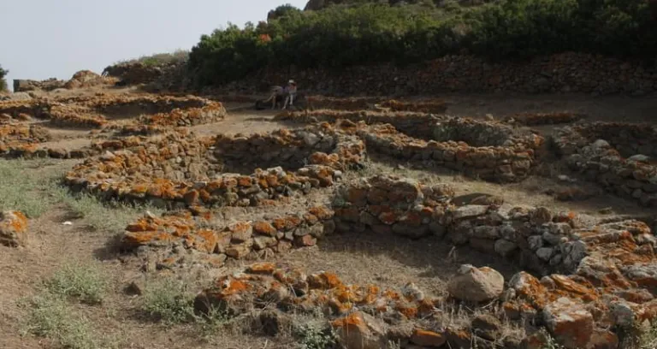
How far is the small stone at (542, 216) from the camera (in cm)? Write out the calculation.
Opposite edges: (530, 216), (552, 216)
Physical size ~ 23.2 cm
Apparent size = 552 - 530 = 22 px
Focal length ~ 590 px
Depth = focal length * physical size / apparent size = 590 * 23.2 / 22 = 622.2 cm
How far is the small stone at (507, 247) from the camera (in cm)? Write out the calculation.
Opposite edges: (493, 247), (517, 247)
Physical size ~ 26.0 cm
Apparent size = 517 - 493 = 24 px
Depth = focal length * physical size / apparent size = 590 * 26.0 / 24 = 639.2 cm
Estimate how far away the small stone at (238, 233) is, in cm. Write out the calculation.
Opposite edges: (228, 229), (253, 229)
Physical size ~ 27.0 cm
Apparent size = 253 - 228 = 25 px
Depth = focal length * physical size / apparent size = 590 * 27.0 / 25 = 637.2 cm
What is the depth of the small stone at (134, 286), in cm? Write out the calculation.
Opposite edges: (124, 287), (144, 287)
Physical size ~ 17.6 cm
Apparent size = 144 - 124 = 20 px
Depth = focal length * physical size / apparent size = 590 * 17.6 / 20 = 519.2 cm
